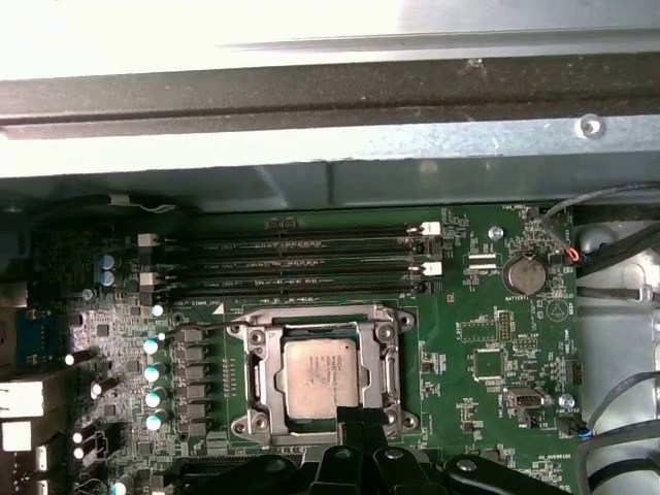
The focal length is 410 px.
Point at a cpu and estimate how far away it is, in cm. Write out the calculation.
Location: (321, 377)
Opposite edges: (317, 339), (317, 418)
Size in the image = 418 - 339 = 79 px
Real size ≈ 4.2 cm
Distance from the camera = focal length * real size / size in the image = 410 * 4.2 / 79 = 21.8 cm
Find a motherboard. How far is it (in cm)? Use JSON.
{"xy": [486, 361], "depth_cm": 22.5}
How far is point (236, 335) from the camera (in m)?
0.225
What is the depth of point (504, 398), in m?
0.225
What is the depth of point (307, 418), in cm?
21.8
